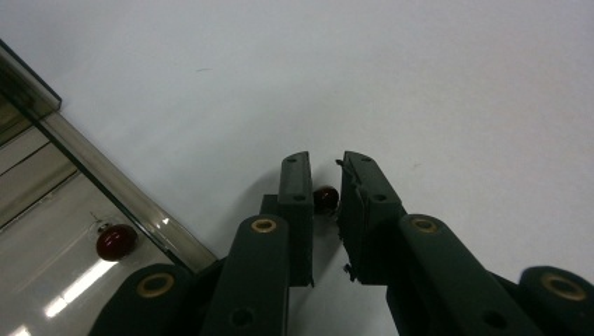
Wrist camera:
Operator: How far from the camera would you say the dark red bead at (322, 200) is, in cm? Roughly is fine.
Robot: It's 10 cm away.
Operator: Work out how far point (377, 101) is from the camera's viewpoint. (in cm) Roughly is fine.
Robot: About 13 cm.
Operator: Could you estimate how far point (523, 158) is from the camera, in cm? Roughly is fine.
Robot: Depth: 13 cm.
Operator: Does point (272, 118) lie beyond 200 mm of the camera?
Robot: No.
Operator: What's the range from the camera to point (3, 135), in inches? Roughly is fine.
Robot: Approximately 4 in.
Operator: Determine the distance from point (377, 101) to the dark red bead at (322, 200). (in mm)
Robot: Close to 60 mm.
